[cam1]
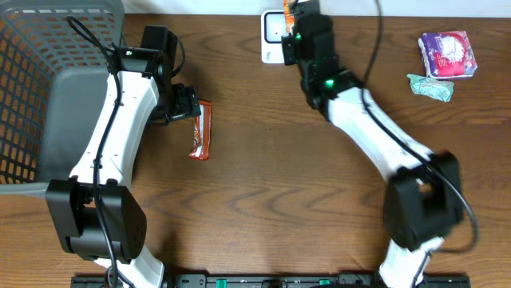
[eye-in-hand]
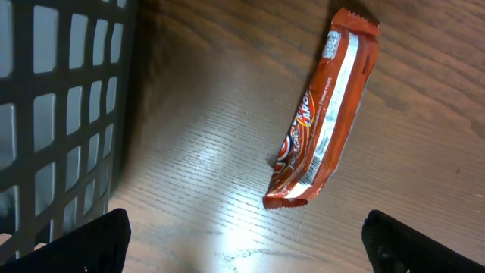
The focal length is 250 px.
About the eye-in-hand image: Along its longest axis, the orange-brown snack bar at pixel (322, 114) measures 16.6 cm.
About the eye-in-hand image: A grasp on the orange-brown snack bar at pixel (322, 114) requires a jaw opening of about 4.6 cm.
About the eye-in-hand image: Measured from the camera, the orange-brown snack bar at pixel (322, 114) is 19.3 cm away.
